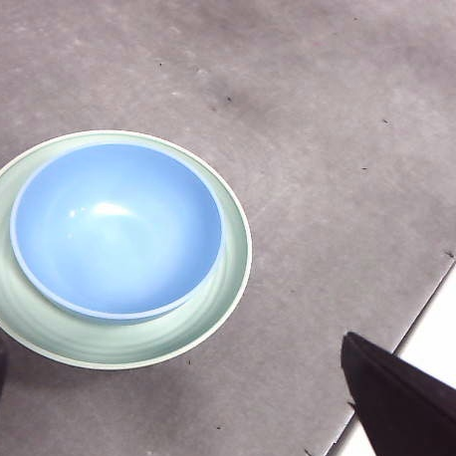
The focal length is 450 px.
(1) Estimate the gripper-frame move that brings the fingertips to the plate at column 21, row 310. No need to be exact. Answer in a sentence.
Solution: Shift 9 cm left, 6 cm down and 12 cm forward.
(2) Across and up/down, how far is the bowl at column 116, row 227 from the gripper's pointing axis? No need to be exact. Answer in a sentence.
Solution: To center the bowl at column 116, row 227 on the tool axis, the gripper moves 5 cm left and 4 cm down.
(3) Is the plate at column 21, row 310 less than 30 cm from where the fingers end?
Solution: Yes.
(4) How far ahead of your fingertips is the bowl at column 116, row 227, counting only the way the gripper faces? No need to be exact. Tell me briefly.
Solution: About 22 cm along the axis.
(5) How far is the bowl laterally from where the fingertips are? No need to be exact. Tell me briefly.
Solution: 5 cm left to line up with the bowl.
